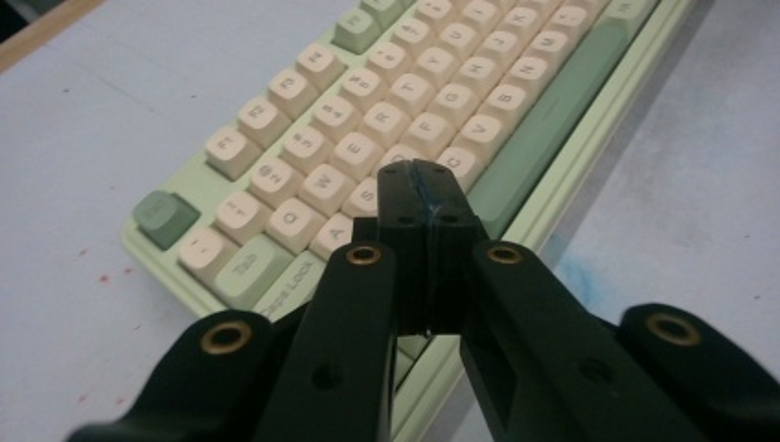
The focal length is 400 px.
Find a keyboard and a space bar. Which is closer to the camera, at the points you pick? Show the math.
Keyboard: pixel (486, 87), depth ≈ 16.9 cm
Space bar: pixel (503, 188), depth ≈ 14.3 cm
Depths: 14.3 < 16.9
Closer to the camera: space bar
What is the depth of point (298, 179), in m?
0.16
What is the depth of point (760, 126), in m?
0.17
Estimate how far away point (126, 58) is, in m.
0.28
